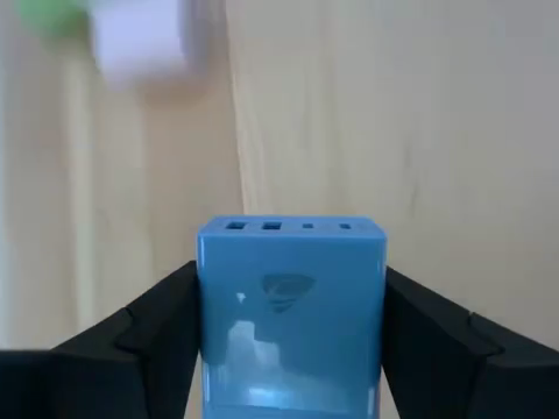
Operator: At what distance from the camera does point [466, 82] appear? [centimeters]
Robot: About 16.3 centimeters.
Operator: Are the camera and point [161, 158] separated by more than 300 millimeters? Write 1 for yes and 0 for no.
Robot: 0
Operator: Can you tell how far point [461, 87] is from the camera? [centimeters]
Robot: About 16.4 centimeters.
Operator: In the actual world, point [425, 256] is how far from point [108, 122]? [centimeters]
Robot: About 16.7 centimeters.
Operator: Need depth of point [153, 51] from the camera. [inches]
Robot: About 6.4 inches.
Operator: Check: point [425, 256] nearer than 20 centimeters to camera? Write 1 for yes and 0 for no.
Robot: 1
